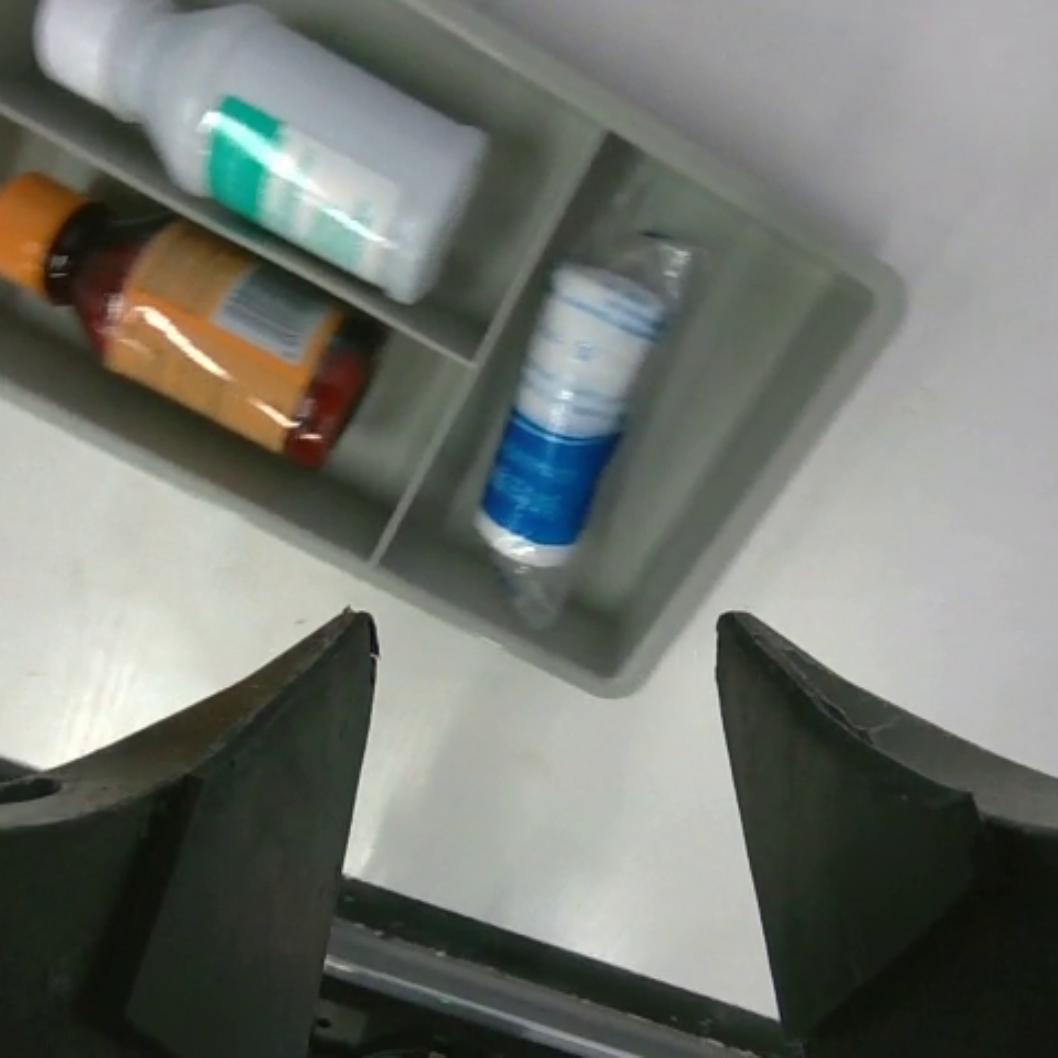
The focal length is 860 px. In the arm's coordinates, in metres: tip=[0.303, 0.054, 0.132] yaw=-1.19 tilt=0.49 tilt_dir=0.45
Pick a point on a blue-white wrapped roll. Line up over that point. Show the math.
Blue-white wrapped roll: pixel (567, 422)
Going straight down, the gripper lands at: (559, 466)
Gap right in the picture ~ 0.002 m
Gap up in the picture ~ 0.012 m
Picture right, in the arm's axes = (cos(yaw), sin(yaw)) = (cos(-1.19), sin(-1.19)) = (0.372, -0.928)
Picture up, in the arm's axes = (-sin(yaw), cos(yaw)) = (0.928, 0.372)
Move = gap right * picture right + gap up * picture up = 0.002 * (0.372, -0.928) + 0.012 * (0.928, 0.372) = (0.012, 0.003) m
Goal = tip + move = (0.303, 0.054) + (0.012, 0.003) = (0.315, 0.057) m
Distance to move = sqrt(0.012**2 + 0.003**2) = 0.012 m
Already lined up (within 0.02 m)? 0.012 < 0.02, so yes
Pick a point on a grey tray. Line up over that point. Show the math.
Grey tray: pixel (721, 422)
Going straight down, the gripper lands at: (559, 466)
Gap right in the picture ~ 0.048 m
Gap up in the picture ~ 0.004 m
Picture right, in the arm's axes = (cos(yaw), sin(yaw)) = (cos(-1.19), sin(-1.19)) = (0.372, -0.928)
Picture up, in the arm's axes = (-sin(yaw), cos(yaw)) = (0.928, 0.372)
Move = gap right * picture right + gap up * picture up = 0.048 * (0.372, -0.928) + 0.004 * (0.928, 0.372) = (0.022, -0.043) m
Goal = tip + move = (0.303, 0.054) + (0.022, -0.043) = (0.325, 0.011) m
Distance to move = sqrt(0.022**2 + (-0.043)**2) = 0.048 m
Already lined up (within 0.02 m)? 0.048 >= 0.02, so no
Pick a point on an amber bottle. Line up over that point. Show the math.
Amber bottle: pixel (184, 320)
Going straight down, the gripper lands at: (559, 466)
Gap right in the picture ~ -0.092 m
Gap up in the picture ~ 0.040 m
Picture right, in the arm's axes = (cos(yaw), sin(yaw)) = (cos(-1.19), sin(-1.19)) = (0.372, -0.928)
Picture up, in the arm's axes = (-sin(yaw), cos(yaw)) = (0.928, 0.372)
Move = gap right * picture right + gap up * picture up = -0.092 * (0.372, -0.928) + 0.040 * (0.928, 0.372) = (0.003, 0.100) m
Goal = tip + move = (0.303, 0.054) + (0.003, 0.100) = (0.306, 0.154) m
Distance to move = sqrt(0.003**2 + 0.100**2) = 0.100 m
Already lined up (within 0.02 m)? 0.100 >= 0.02, so no
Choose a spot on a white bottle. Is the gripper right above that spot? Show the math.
White bottle: pixel (272, 144)
Going straight down, the gripper lands at: (559, 466)
Gap right in the picture ~ -0.064 m
Gap up in the picture ~ 0.079 m
Picture right, in the arm's axes = (cos(yaw), sin(yaw)) = (cos(-1.19), sin(-1.19)) = (0.372, -0.928)
Picture up, in the arm's axes = (-sin(yaw), cos(yaw)) = (0.928, 0.372)
Move = gap right * picture right + gap up * picture up = -0.064 * (0.372, -0.928) + 0.079 * (0.928, 0.372) = (0.050, 0.089) m
Goal = tip + move = (0.303, 0.054) + (0.050, 0.089) = (0.353, 0.143) m
Distance to move = sqrt(0.050**2 + 0.089**2) = 0.102 m
Lined up (within 0.02 m)? 0.102 >= 0.02, so no
